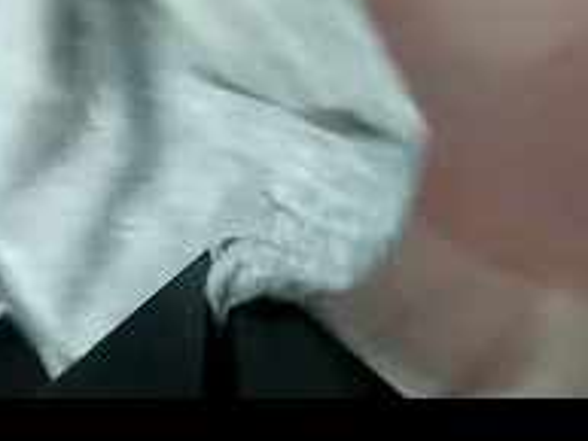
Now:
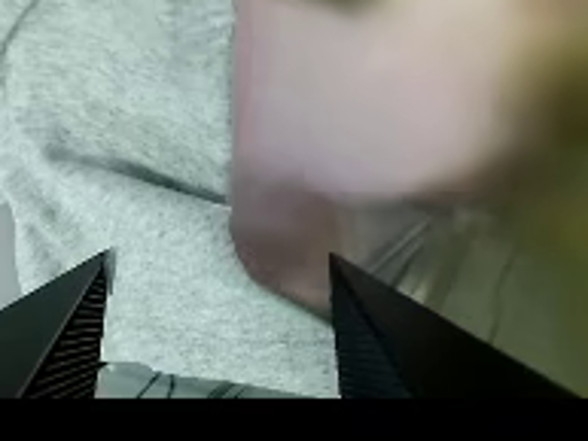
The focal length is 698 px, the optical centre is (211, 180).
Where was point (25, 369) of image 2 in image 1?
on the gripper
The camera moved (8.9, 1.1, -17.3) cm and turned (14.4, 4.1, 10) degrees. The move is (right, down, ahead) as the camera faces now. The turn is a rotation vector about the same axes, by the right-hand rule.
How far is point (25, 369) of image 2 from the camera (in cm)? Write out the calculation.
In image 1: it moves with the camera, so can't triangulate
Estimated depth ~ 7.9 cm
